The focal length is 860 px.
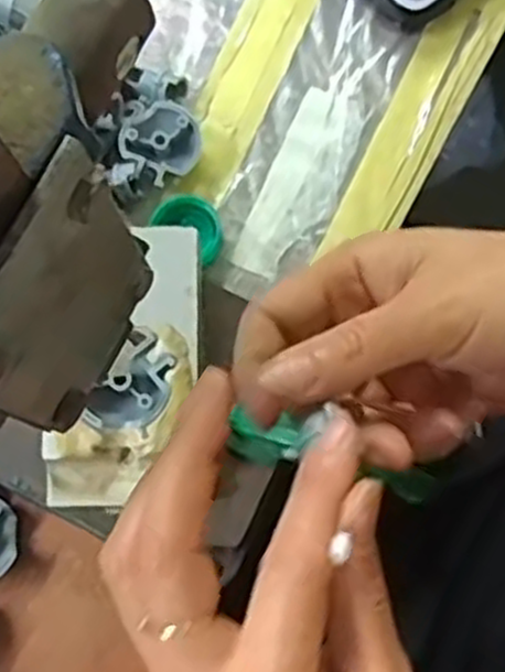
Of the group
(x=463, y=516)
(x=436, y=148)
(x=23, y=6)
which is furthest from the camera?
(x=463, y=516)

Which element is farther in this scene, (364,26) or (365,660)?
(364,26)

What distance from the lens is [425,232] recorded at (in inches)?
11.10

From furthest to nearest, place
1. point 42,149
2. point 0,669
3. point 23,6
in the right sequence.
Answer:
point 0,669 → point 23,6 → point 42,149

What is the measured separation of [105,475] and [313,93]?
0.21 m

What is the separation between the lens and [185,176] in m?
0.41

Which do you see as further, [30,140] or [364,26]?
[364,26]

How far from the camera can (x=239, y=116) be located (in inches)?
16.25

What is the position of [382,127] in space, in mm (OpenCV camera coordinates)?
(62, -101, 407)

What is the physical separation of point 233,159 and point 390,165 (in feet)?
0.25

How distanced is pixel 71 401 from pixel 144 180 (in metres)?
0.19

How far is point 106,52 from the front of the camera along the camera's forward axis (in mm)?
208

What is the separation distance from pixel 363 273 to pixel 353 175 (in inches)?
5.54

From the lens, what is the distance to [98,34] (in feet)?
0.67

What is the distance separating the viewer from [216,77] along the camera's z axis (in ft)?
1.37

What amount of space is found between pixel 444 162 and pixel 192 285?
520 mm

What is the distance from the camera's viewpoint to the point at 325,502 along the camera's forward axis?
226mm

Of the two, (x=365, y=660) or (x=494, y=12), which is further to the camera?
(x=494, y=12)

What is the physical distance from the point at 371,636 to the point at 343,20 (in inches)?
11.86

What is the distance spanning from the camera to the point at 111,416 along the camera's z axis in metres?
0.33

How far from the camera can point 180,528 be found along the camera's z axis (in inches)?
8.88

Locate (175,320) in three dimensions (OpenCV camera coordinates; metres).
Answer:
(-0.030, -0.007, 0.336)

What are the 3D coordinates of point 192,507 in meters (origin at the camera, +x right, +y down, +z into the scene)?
(-0.015, 0.044, 0.227)
